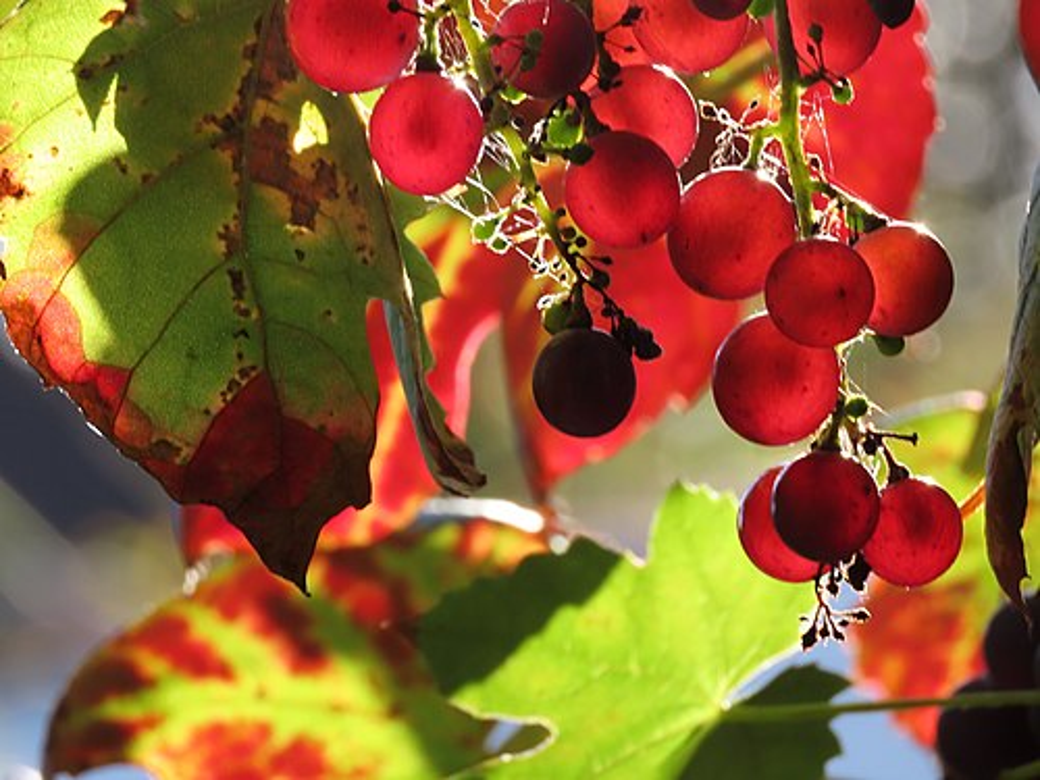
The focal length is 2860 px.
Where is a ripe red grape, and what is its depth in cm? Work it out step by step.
Position in the image: (772, 383)
Edge pixels: (718, 352), (826, 417)
Size in the image = sqrt((826 - 718)**2 + (417 - 352)**2) = 126 px
Physical size ~ 1.6 cm
Distance from the camera = focal length * physical size / size in the image = 2860 * 1.6 / 126 = 36.3 cm
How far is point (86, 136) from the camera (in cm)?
37.9
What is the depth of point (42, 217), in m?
0.379
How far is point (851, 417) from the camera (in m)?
0.369
